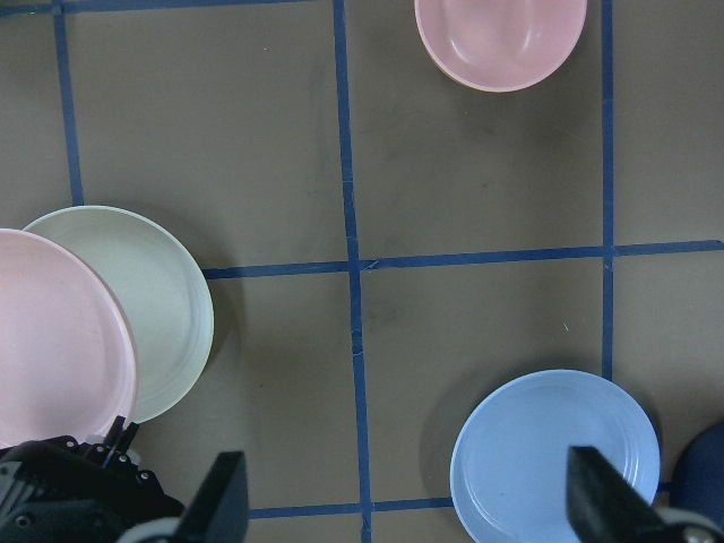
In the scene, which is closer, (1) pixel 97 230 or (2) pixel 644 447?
(1) pixel 97 230

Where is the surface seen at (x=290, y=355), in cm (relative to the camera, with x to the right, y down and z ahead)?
(-7.5, 8.3, 49.7)

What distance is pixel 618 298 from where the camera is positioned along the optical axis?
49.8 cm

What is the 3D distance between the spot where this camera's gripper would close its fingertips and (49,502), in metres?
0.176

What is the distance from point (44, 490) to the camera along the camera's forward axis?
0.775 feet

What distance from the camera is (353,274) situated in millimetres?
489

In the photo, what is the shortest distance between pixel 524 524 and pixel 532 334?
19.2 cm

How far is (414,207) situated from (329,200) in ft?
0.257

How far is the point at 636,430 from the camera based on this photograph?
497 millimetres

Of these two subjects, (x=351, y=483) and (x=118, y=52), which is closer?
(x=118, y=52)

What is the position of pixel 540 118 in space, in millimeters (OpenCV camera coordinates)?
(156, -137, 477)

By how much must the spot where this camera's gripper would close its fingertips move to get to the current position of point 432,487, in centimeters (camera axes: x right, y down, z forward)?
(5.2, 15.6, 35.6)

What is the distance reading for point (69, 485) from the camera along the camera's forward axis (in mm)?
246

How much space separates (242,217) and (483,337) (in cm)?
25.3

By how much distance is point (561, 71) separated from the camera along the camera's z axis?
1.550ft

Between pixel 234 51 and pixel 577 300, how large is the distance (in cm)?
38.9

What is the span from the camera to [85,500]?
24.6 cm

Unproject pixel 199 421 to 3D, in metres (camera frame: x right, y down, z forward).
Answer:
(-0.162, 0.147, 0.501)

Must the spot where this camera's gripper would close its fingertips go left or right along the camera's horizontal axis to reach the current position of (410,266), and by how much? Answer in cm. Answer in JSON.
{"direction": "right", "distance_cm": 2.8}

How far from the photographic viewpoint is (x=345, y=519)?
0.518 meters

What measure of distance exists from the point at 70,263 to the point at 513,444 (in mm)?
418

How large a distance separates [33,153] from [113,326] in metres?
0.202

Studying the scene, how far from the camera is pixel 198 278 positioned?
0.468m

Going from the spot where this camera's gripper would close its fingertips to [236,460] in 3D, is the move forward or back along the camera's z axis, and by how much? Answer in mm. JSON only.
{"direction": "back", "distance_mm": 20}

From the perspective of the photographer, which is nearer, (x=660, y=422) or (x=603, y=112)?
(x=603, y=112)
